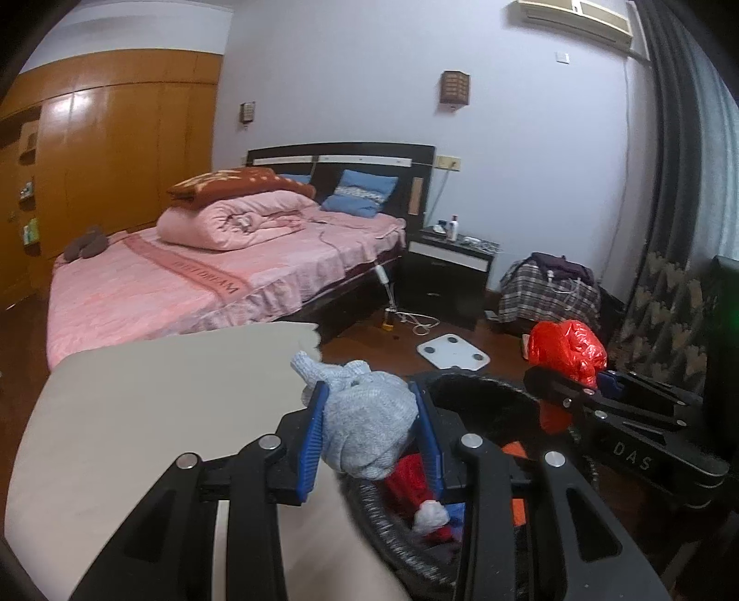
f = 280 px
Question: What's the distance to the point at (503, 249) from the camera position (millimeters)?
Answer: It's 1657 mm away.

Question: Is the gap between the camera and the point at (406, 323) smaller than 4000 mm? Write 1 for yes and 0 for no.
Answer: 1

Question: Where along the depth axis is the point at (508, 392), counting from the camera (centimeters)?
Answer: Roughly 40.5 cm from the viewpoint.

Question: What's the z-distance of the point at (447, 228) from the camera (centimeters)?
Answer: I'd estimate 154.1 cm.

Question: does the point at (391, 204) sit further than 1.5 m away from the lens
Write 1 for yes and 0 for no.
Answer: 1

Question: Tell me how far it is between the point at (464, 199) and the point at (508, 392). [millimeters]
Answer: My estimate is 1584 mm.

